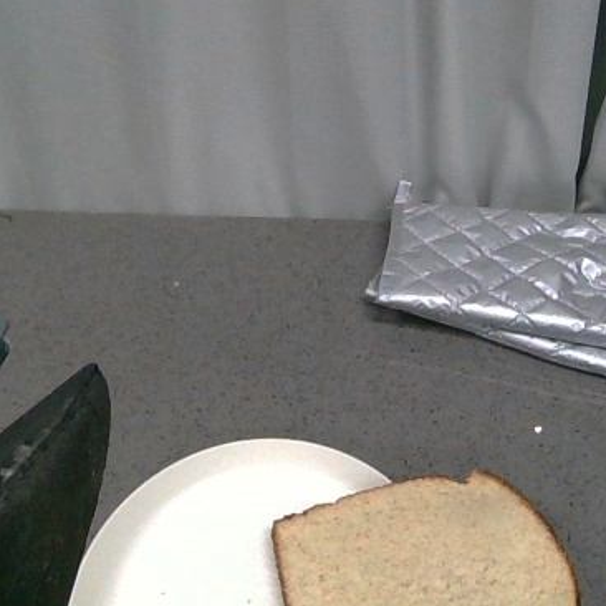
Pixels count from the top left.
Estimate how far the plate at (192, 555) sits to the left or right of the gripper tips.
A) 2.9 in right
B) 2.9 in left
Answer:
B)
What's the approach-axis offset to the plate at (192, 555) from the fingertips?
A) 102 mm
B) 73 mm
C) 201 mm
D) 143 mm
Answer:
D)
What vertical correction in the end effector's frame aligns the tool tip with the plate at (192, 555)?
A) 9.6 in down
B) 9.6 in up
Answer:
A)
